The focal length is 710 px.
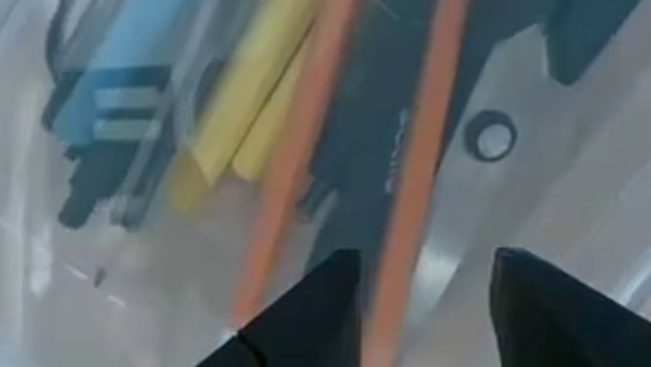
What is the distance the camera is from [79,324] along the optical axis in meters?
0.167

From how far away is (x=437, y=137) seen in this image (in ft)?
0.479

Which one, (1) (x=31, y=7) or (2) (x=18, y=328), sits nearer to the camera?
(1) (x=31, y=7)

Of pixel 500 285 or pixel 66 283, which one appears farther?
pixel 66 283

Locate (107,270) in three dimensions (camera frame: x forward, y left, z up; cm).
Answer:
(16.2, 5.0, -2.0)

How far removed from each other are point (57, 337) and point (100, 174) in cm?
4.3

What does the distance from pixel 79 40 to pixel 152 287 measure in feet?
0.187

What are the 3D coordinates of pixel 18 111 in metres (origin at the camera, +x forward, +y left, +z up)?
(0.155, 0.067, 0.016)

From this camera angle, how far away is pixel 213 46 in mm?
144

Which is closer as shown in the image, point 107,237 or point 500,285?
point 500,285

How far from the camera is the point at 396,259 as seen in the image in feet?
0.503

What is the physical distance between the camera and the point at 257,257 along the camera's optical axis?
15.6 cm

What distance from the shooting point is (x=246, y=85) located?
0.477 feet

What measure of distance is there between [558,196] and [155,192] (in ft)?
0.287

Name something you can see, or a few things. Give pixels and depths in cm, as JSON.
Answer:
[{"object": "supply box", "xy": [359, 85], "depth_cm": 14.3}]

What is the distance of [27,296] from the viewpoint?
167 millimetres

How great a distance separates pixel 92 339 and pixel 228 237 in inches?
1.71

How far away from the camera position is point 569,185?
14.9 cm
